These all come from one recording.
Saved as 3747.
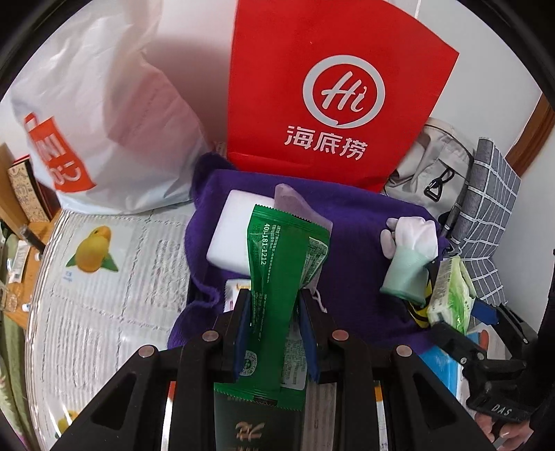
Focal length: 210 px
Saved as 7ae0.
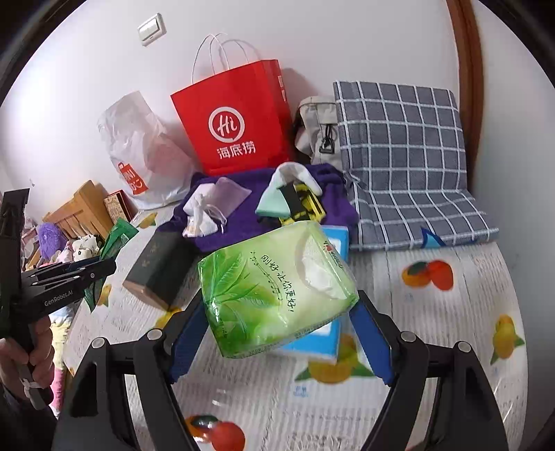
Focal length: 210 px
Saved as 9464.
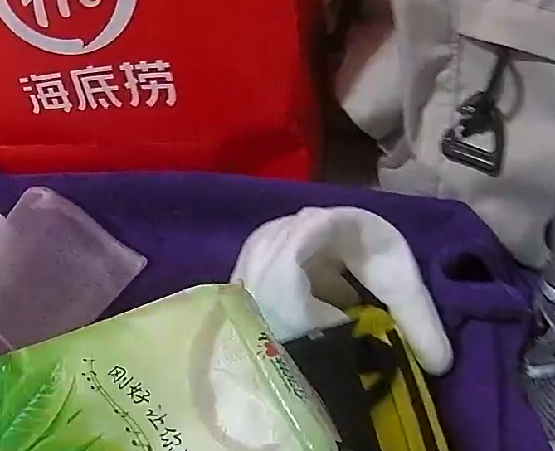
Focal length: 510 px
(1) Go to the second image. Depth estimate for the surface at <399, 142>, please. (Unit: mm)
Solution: 314 mm
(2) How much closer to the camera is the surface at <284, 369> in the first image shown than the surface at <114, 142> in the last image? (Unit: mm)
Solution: 191 mm
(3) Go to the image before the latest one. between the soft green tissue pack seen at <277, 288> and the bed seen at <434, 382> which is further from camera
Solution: the bed
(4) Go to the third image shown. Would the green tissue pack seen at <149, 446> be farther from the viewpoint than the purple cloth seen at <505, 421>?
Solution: no
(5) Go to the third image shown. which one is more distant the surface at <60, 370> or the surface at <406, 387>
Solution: the surface at <406, 387>
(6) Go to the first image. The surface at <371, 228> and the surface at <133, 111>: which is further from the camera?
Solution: the surface at <371, 228>
